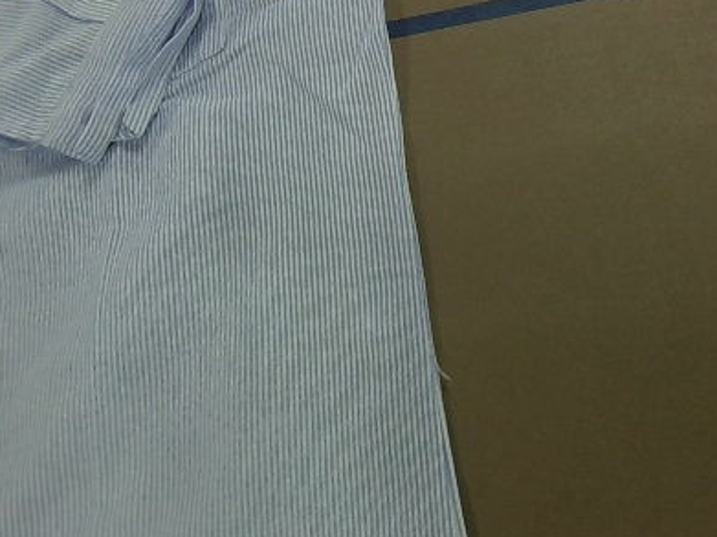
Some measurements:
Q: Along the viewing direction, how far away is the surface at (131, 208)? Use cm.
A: That's 42 centimeters.
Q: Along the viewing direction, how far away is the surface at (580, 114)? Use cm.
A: That's 38 centimeters.
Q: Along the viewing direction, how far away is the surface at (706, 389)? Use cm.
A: That's 33 centimeters.
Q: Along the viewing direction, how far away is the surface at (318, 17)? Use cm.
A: That's 42 centimeters.
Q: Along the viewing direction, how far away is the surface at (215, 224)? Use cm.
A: That's 40 centimeters.
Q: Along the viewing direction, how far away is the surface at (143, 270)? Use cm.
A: That's 40 centimeters.
